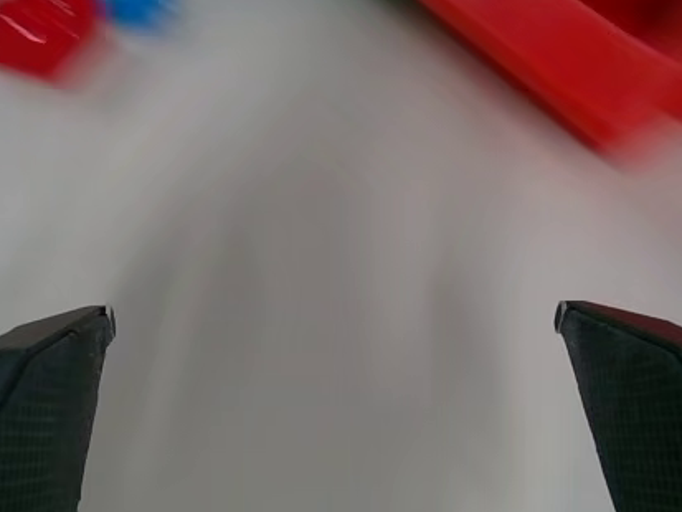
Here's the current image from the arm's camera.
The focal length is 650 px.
depth reading for the spot at pixel [17, 506]	66 millimeters
the spot at pixel [435, 263] camera distance	207 millimeters
viewer distance to the spot at pixel [454, 321]	192 millimeters
the spot at pixel [76, 440] camera distance	84 millimeters
the spot at pixel [359, 364] z-depth	182 millimeters
distance from camera to the spot at pixel [235, 279]	196 millimeters
